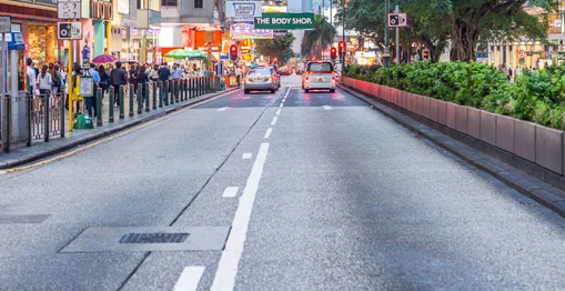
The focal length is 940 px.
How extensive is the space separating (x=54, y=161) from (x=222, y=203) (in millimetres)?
6706

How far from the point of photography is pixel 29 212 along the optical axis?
10985 millimetres

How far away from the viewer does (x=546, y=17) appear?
51.9 meters

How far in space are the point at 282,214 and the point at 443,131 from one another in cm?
1207

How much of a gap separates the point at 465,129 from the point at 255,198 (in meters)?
8.25

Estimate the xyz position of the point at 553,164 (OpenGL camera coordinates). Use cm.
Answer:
(357, -26, -1244)

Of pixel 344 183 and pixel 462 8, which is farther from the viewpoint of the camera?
pixel 462 8

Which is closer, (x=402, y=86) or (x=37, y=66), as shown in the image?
(x=402, y=86)

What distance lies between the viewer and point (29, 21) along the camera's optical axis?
39.0 m

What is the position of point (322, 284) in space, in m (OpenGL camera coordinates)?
(0.30, -1.05, -7.14)

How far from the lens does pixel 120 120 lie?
93.0ft

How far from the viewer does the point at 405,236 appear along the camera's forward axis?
9.26 meters

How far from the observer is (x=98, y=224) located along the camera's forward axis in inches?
395

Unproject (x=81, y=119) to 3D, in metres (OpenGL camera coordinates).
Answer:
(-5.20, 0.68, -24.38)

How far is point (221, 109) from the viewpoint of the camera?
122 ft

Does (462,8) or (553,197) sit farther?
(462,8)

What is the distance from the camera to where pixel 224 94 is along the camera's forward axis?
2198 inches

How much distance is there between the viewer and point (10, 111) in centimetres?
1794

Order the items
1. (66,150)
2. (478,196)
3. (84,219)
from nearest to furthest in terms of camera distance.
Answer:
(84,219) → (478,196) → (66,150)

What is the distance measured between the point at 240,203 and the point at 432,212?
2.32 metres

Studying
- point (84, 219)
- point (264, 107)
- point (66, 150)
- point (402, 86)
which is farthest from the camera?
point (264, 107)

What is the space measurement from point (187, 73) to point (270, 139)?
4865 cm

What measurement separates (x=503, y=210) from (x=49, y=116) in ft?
41.7
